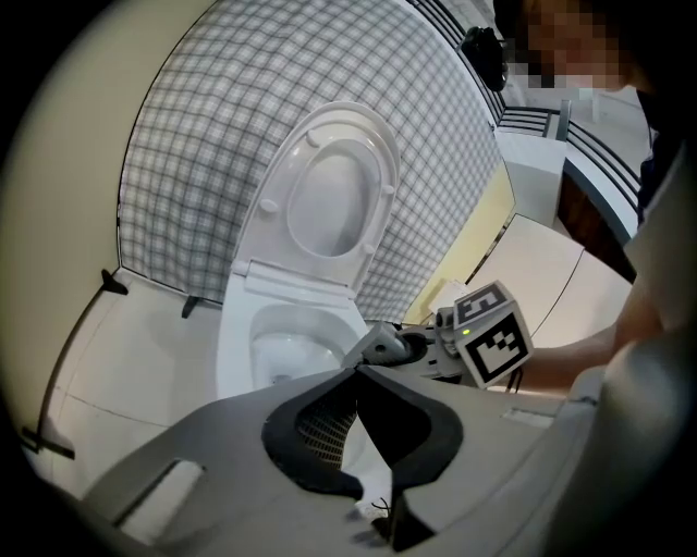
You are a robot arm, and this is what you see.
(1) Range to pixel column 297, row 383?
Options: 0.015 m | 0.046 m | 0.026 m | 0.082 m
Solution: 0.082 m
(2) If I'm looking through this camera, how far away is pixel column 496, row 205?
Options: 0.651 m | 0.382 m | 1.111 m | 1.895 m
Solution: 1.111 m
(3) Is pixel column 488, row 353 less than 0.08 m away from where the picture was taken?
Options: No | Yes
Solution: No
